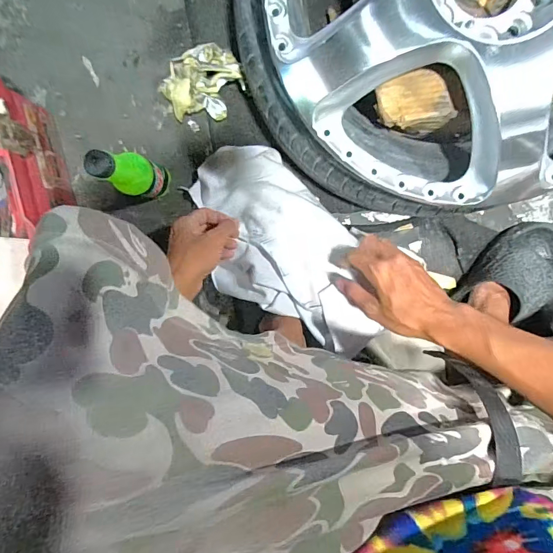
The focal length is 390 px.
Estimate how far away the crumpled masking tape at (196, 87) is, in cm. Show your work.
Edge pixels: (158, 86), (245, 86)
Physical size ≈ 12.8 cm
Apparent size = 245 - 158 = 87 px
Depth = focal length × physical size / apparent size = 390 × 12.8 / 87 = 57.4 cm
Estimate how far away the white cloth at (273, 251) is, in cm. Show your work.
Edge pixels: (199, 167), (363, 348)
Physical size ≈ 35.6 cm
Apparent size = √((363 - 199)² + (348 - 167)²) = 244 px
Depth = focal length × physical size / apparent size = 390 × 35.6 / 244 = 56.9 cm
